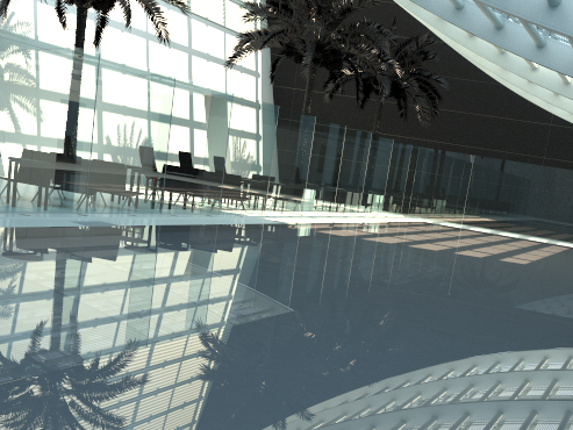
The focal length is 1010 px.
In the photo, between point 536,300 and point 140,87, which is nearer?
point 536,300

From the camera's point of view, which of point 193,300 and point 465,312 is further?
point 465,312

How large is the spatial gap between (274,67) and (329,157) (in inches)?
154

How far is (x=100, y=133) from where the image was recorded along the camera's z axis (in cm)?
1849

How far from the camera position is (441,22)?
94.7 feet

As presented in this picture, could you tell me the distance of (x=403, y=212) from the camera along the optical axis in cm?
4002

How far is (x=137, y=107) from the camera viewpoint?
64.3 feet

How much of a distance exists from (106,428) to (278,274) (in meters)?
8.46

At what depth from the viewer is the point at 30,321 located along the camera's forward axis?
7.92m

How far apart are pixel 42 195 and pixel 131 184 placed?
291cm

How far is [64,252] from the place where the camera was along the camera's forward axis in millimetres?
12585

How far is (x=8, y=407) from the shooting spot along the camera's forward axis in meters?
5.41

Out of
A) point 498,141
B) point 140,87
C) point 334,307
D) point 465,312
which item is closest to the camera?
point 334,307

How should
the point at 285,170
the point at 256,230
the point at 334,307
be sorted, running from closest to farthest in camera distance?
the point at 334,307
the point at 256,230
the point at 285,170

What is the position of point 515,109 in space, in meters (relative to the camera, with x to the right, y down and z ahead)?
(8.87, -3.97, 40.67)

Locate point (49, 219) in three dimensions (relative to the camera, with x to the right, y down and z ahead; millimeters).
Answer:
(-3701, 98, 16432)

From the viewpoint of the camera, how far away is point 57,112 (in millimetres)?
17188

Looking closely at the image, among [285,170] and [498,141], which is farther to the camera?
[498,141]

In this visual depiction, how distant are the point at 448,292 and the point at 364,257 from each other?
13.0ft

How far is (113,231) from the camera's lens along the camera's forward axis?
16183mm

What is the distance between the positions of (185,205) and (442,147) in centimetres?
2150

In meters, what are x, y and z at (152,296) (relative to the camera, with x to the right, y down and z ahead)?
(-1.31, 0.80, 10.09)

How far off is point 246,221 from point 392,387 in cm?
1605
